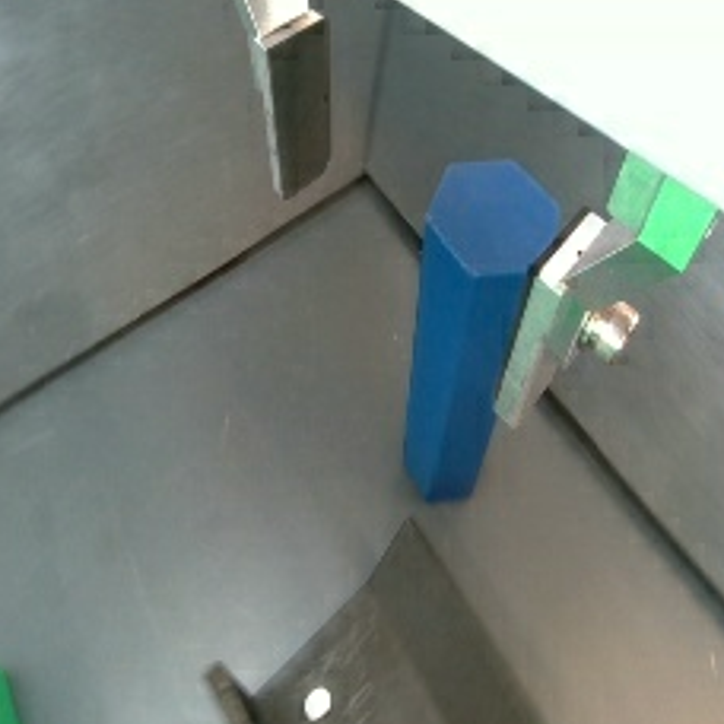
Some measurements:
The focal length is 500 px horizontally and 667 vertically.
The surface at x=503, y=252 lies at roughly 18 cm from the camera.
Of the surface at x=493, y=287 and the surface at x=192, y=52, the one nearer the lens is the surface at x=493, y=287.
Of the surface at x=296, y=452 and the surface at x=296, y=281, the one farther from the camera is the surface at x=296, y=281.
